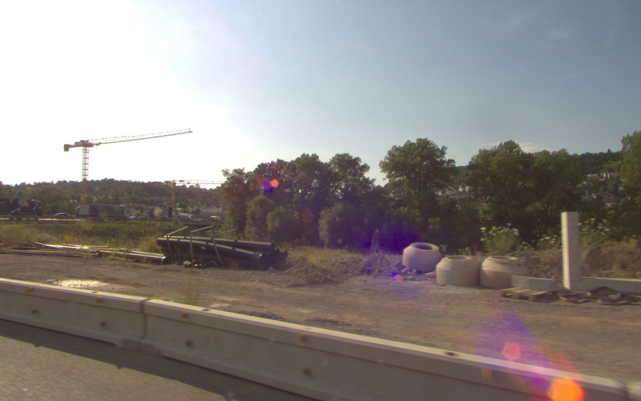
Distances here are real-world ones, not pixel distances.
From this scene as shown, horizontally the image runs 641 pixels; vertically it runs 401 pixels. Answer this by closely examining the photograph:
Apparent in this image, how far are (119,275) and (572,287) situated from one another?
12874 millimetres

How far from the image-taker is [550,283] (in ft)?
27.8

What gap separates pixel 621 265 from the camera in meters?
9.69

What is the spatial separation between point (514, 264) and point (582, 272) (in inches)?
60.9

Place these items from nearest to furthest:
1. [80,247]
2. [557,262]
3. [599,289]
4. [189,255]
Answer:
[599,289] < [557,262] < [189,255] < [80,247]

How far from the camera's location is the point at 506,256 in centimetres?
1146

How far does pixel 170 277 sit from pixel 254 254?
314 centimetres

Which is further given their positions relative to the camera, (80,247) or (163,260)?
(80,247)

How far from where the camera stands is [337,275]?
1188 centimetres

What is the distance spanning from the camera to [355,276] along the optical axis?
482 inches

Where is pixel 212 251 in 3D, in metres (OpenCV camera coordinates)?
(-4.40, 2.01, 15.30)

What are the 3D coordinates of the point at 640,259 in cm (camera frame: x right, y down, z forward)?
(844, 149, 962)

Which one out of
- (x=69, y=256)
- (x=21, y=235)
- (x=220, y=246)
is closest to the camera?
(x=220, y=246)

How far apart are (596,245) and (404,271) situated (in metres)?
5.88

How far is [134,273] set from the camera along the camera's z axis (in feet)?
41.2

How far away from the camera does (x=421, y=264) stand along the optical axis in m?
12.2

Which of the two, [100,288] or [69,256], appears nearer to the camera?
[100,288]

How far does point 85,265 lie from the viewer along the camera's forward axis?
14343 millimetres

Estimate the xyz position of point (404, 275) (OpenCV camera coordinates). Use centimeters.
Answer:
(275, 236, 1211)

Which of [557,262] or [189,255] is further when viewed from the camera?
[189,255]

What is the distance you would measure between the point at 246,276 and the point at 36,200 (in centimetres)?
8965

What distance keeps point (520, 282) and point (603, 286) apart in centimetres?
174

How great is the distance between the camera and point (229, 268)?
14804 mm
